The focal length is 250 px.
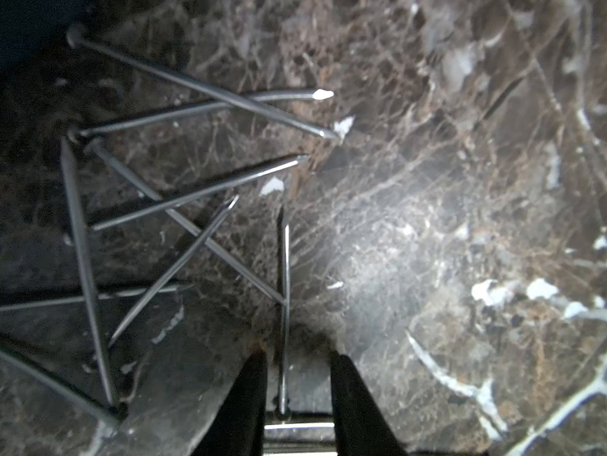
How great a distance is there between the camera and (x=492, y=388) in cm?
11.3

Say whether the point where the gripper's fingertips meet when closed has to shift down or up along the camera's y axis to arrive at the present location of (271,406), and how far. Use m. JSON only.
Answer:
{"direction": "down", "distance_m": 0.018}

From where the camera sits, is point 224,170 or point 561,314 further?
point 561,314

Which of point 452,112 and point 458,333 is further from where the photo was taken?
point 458,333

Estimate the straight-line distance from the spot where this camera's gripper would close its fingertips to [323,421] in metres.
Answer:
0.029

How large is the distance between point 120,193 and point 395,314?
0.103 meters

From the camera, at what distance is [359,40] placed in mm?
76

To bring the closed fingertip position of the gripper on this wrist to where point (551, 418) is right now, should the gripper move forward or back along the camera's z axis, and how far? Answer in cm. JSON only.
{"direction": "forward", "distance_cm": 2.4}

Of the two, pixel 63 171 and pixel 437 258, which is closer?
pixel 63 171

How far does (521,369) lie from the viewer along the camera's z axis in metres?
0.112

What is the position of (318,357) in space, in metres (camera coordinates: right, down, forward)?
(0.006, 0.046, 0.100)

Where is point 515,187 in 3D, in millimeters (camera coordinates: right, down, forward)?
(76, -14, 93)

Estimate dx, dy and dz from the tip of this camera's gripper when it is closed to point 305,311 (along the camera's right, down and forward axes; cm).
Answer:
(0.2, -2.0, -0.2)

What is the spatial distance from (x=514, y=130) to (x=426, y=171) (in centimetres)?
3.3

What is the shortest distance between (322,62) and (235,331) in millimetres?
89

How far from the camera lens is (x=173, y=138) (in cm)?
7.6

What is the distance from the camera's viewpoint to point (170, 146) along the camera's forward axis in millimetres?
77

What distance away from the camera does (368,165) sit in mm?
85

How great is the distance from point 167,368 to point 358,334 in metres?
0.072

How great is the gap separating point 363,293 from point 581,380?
4.38 inches

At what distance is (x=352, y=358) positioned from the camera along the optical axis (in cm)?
10.2

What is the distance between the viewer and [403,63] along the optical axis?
79 mm

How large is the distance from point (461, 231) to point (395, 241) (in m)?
0.025

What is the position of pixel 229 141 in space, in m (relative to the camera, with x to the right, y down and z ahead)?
(-0.023, -0.025, 0.078)

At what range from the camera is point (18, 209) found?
0.076 m
